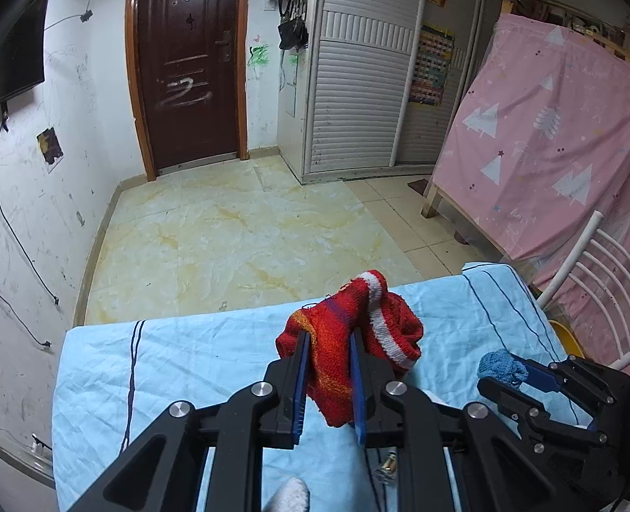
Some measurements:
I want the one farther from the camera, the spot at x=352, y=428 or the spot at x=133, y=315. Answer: the spot at x=133, y=315
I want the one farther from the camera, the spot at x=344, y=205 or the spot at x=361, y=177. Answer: the spot at x=361, y=177
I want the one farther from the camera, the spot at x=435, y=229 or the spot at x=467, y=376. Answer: the spot at x=435, y=229
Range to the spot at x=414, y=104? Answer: 5.6 ft
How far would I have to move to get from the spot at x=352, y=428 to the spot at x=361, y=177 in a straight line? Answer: 6.5 ft
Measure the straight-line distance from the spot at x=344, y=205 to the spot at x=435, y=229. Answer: 2.0 ft
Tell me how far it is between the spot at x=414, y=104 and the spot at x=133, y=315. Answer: 7.5 ft
